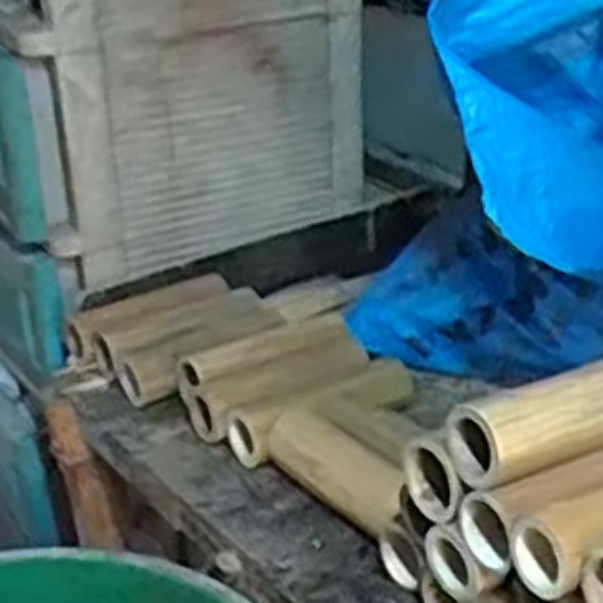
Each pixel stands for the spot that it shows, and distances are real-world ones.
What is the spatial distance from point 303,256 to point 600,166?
0.491m

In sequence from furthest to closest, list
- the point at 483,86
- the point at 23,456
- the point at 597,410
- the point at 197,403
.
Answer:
the point at 23,456
the point at 197,403
the point at 483,86
the point at 597,410

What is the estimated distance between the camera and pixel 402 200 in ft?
4.840

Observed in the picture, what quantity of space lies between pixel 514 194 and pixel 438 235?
0.928ft

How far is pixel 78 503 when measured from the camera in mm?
1272

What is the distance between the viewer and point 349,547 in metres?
0.928

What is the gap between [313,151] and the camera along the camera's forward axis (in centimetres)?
139.0

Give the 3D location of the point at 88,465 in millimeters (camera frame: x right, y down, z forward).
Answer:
(-227, 175, 1233)

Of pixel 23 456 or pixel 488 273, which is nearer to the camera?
pixel 488 273

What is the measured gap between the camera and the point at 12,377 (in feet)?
4.963

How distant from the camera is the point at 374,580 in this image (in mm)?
883

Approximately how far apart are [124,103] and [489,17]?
0.454 meters

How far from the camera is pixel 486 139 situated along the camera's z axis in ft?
3.011

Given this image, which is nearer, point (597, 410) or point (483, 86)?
point (597, 410)

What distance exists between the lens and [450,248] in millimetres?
1187

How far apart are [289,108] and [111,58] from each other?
221 millimetres

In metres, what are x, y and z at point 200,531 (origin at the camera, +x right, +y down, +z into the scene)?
(-0.088, 0.202, 1.003)

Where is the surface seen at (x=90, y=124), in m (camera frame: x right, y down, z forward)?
(-0.223, -0.186, 1.257)

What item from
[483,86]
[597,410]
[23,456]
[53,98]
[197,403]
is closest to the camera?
[597,410]

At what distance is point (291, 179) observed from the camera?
4.536 ft

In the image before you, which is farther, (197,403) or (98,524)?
(98,524)

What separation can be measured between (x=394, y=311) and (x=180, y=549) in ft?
1.758

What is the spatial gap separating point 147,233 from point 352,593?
54.4cm
